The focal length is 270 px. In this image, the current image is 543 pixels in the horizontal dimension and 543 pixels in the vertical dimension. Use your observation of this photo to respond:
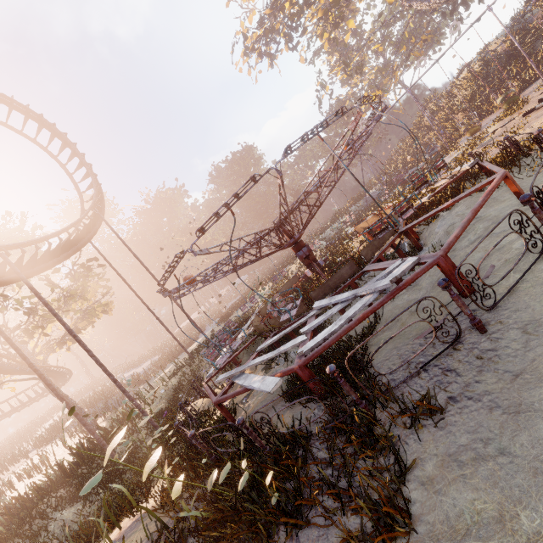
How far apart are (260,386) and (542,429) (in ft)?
13.2

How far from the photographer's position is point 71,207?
197 ft

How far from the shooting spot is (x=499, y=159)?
27.3ft

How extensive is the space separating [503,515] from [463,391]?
134 cm

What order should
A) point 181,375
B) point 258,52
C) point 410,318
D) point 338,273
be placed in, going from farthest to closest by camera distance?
point 258,52 → point 181,375 → point 338,273 → point 410,318

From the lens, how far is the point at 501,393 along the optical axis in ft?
9.69

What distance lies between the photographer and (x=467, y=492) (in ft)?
7.97

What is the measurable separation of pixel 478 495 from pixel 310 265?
10.6 m

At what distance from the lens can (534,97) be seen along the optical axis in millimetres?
15852

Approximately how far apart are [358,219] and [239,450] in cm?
2505

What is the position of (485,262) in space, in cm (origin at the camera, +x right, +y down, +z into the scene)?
(424, -18, 537)

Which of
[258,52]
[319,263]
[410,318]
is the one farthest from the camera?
[258,52]

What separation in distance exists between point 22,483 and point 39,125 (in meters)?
24.7

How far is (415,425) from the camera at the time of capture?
337 cm

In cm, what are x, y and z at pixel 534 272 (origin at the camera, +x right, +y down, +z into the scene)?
(399, 2, 412)

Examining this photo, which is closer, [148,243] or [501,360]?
[501,360]

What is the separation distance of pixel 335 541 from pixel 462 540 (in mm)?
1312

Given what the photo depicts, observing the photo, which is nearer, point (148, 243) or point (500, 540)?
point (500, 540)

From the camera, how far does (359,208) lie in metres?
34.6

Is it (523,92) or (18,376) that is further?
(18,376)

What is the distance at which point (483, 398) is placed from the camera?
304 centimetres

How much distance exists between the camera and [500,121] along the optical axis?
1725 centimetres

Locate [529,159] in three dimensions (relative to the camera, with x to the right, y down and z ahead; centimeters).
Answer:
(720, -313, 756)
